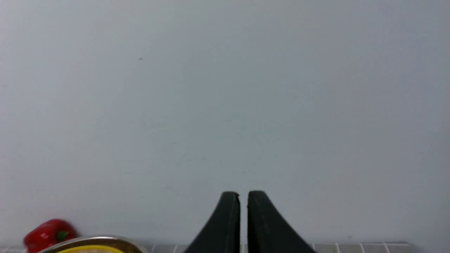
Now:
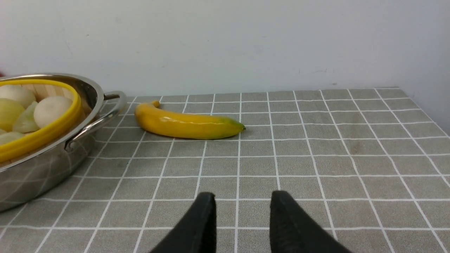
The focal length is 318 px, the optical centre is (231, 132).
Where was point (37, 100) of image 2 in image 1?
out of view
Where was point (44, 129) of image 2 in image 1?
out of view
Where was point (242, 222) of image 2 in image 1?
out of view
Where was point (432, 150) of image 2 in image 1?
out of view
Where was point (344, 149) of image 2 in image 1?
out of view
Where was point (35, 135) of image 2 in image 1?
out of view
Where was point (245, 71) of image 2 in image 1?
hidden
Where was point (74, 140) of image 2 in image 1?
out of view
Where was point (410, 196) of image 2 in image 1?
out of view
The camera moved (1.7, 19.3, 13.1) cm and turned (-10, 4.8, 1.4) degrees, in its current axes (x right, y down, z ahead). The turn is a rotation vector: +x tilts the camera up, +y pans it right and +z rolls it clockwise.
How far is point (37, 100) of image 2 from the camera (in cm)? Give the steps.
Same point in image 1: out of view, so can't triangulate
Estimated depth ≈ 48.8 cm
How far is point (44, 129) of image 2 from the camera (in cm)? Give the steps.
Same point in image 1: out of view, so can't triangulate
Estimated depth ≈ 36.2 cm
